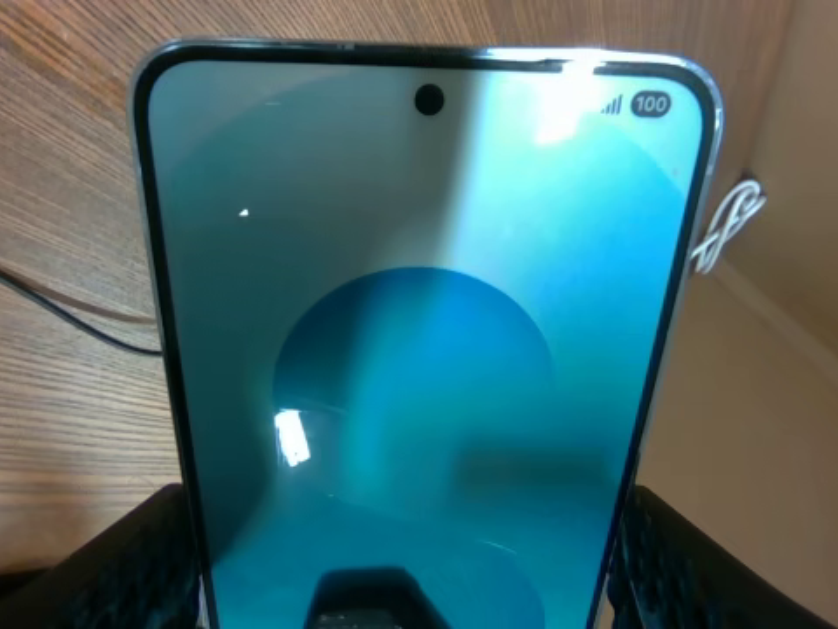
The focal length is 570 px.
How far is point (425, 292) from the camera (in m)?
0.074
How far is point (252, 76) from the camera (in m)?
0.064
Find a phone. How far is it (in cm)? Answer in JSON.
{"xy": [423, 203], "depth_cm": 7.0}
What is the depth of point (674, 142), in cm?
6.8
